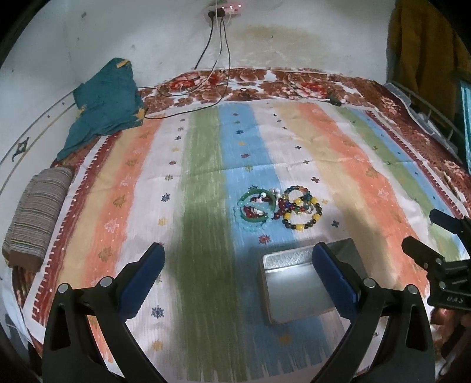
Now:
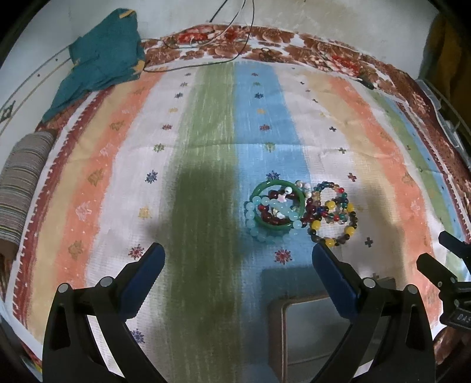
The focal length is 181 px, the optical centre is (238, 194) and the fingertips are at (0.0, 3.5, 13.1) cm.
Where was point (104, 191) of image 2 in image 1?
[128, 210]
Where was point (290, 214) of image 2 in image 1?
[267, 210]
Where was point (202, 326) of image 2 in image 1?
[208, 291]
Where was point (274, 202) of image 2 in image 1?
[253, 203]
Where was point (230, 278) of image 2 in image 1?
[227, 255]
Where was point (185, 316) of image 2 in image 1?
[195, 285]
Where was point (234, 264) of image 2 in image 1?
[229, 246]
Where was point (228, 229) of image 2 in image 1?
[222, 225]
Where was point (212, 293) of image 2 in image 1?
[214, 266]
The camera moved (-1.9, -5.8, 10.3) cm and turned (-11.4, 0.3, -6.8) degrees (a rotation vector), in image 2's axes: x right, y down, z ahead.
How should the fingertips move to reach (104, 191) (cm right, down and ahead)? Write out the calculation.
In image 1: (128, 210)
Lens distortion: large, but it mostly cancels out here
Corrected for the turn = (128, 210) rotated by (11.4, -0.3, 6.8) degrees = (127, 161)
Parallax in y = 161 - 191 = -30 px
Pixels from centre = 161 - 194 = -33 px
Depth = (focal length · move down - pixels from centre · move ahead) / parallax = (181 · (-5.8) - (-33) · 10.3) / (-30) = (-1049.8 - (-339.9)) / (-30) = -709.9 / (-30) = 23.7 cm
Right of the camera ≈ -22.1 cm
Down from the camera ≈ -0.4 cm
From the fingertips = (right, down, depth) - fingertips = (-22.1, -0.4, 23.7) - (0.0, 3.5, 13.1) = (-22.1, -3.9, 10.6) cm
Is that point where the fingertips would close? no
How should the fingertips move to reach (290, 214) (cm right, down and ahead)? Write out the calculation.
In image 1: (267, 210)
Lens distortion: small
Corrected for the turn = (267, 210) rotated by (11.4, -0.3, 6.8) degrees = (266, 177)
Parallax in y = 177 - 214 = -37 px
Pixels from centre = 177 - 194 = -17 px
Depth = (focal length · move down - pixels from centre · move ahead) / parallax = (181 · (-5.8) - (-17) · 10.3) / (-37) = (-1049.8 - (-175.1)) / (-37) = -874.7 / (-37) = 23.6 cm
Right of the camera ≈ 7.0 cm
Down from the camera ≈ 2.7 cm
From the fingertips = (right, down, depth) - fingertips = (7.0, 2.7, 23.6) - (0.0, 3.5, 13.1) = (7.0, -0.8, 10.5) cm
Is that point where the fingertips would close? no
